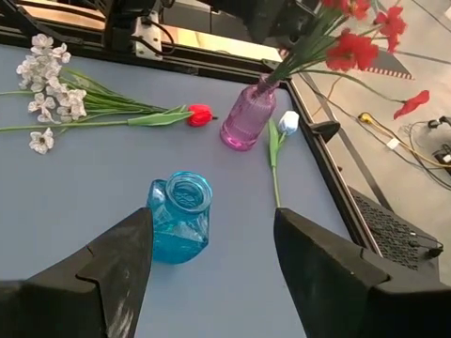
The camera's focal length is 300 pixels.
Q1. what sideways move puts the gripper in line with the blue vase?
A1. Left: 1.6 cm.

Q2. How far is the blue vase beyond where the jaws currently end, along the gripper axis?
A2. 15.7 cm.

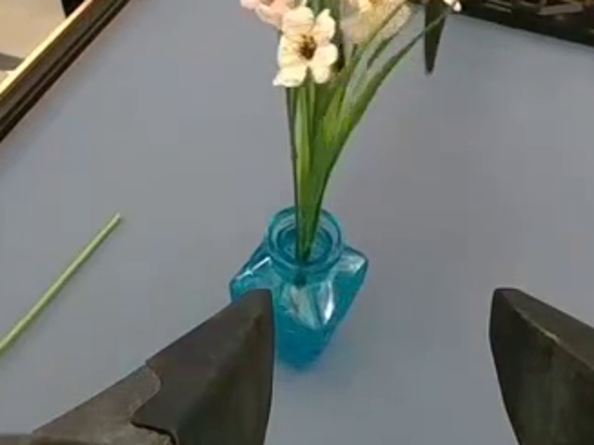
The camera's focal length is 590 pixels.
Q3. what sideways move puts the gripper in line with the loose green stem at (15, 329)?
A3. Left: 23.4 cm.

Q4. How far is the loose green stem at (15, 329) beyond where the jaws currently end, along the gripper axis?
A4. 26.6 cm.

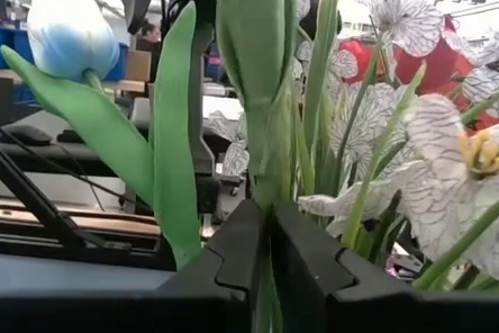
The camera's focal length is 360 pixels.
Q5. what sideways move puts the gripper in line with the green stem at (254, 119)?
A5. Left: 0.3 cm.

Q6. How far is the green stem at (254, 119) beyond where the jaws currently end, along the gripper axis?
A6. 1.4 cm.

